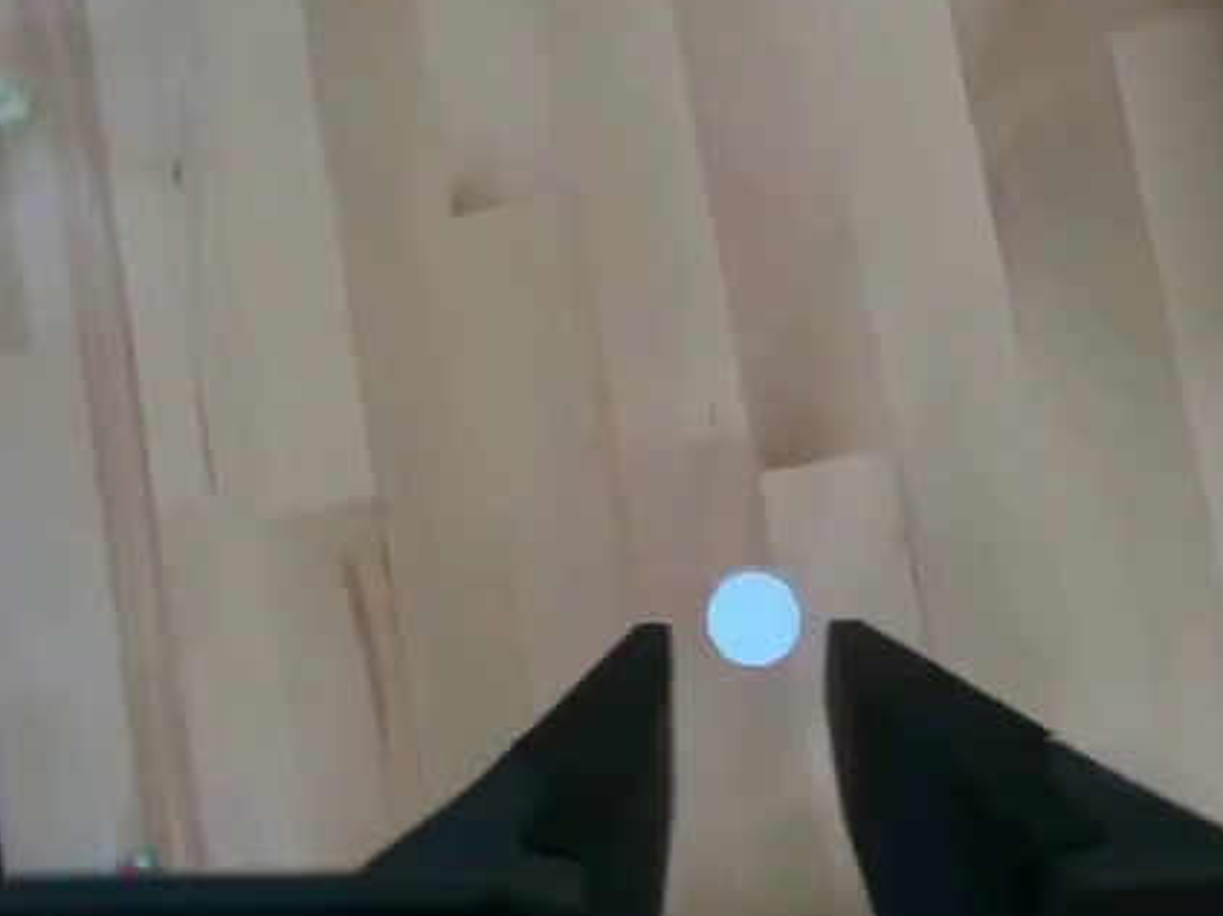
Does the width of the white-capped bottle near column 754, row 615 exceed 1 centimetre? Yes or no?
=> Yes.
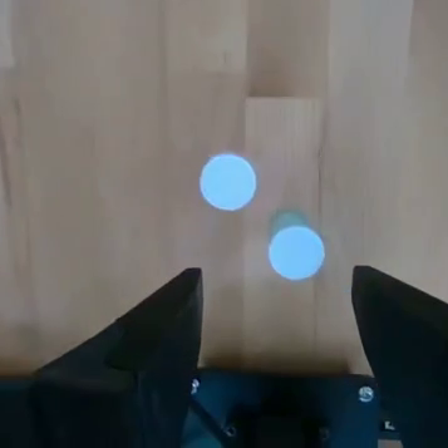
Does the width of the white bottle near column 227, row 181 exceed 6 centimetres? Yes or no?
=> No.
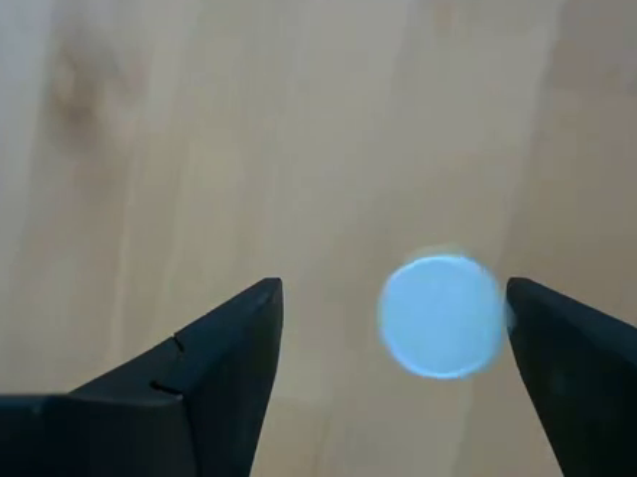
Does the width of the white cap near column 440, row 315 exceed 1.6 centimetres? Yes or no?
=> Yes.
